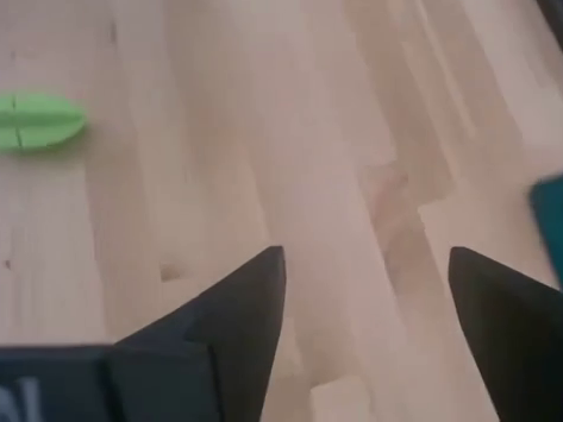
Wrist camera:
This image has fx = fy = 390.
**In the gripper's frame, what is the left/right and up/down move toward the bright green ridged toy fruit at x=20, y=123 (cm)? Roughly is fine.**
You'd go 26 centimeters to the left and 1 centimeter up.

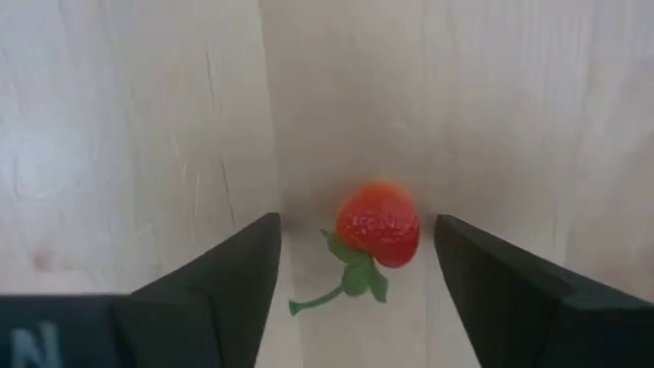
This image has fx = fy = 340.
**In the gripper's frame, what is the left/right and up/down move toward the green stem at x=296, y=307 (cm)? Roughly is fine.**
You'd go 2 centimeters to the left and 3 centimeters down.

